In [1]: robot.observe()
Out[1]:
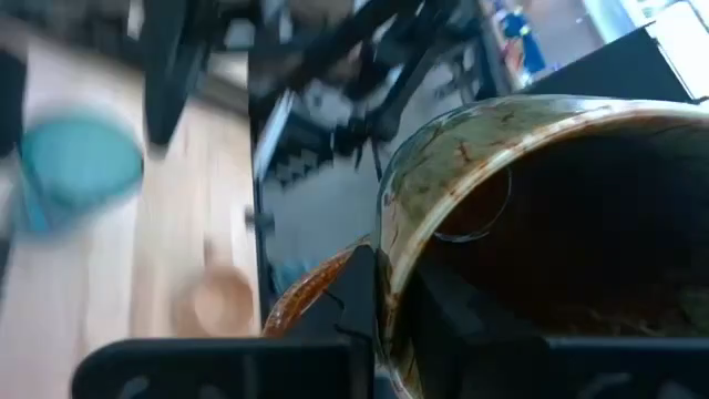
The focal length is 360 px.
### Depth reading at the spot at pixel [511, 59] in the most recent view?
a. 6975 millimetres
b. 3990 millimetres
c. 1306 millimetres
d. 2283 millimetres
b

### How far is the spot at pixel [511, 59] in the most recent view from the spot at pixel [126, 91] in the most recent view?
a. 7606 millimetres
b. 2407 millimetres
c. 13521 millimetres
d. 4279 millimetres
d

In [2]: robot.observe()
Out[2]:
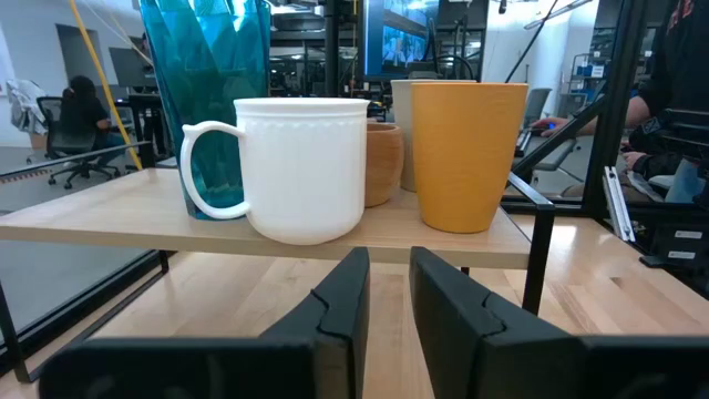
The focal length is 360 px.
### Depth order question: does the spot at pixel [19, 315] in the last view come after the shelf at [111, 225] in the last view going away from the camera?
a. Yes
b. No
a

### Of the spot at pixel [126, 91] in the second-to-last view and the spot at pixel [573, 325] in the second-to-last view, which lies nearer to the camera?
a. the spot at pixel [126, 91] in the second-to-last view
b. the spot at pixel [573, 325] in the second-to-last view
b

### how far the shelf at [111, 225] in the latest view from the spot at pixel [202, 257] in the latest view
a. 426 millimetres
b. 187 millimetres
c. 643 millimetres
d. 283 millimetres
d

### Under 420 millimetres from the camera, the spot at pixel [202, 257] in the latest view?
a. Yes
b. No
b

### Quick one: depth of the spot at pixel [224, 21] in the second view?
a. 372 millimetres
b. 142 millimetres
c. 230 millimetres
c

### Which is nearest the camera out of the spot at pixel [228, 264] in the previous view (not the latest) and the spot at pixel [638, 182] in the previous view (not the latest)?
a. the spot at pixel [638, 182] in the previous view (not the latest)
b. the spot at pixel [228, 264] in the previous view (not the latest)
a

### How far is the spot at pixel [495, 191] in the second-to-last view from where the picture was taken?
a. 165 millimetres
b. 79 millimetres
a

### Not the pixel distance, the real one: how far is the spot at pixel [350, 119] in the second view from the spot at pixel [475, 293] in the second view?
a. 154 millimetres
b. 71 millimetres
a

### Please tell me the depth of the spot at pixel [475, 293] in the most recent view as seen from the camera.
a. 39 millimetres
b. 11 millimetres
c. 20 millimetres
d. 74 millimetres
d

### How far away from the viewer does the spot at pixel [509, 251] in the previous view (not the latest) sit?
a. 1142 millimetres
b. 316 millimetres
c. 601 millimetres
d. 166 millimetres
d

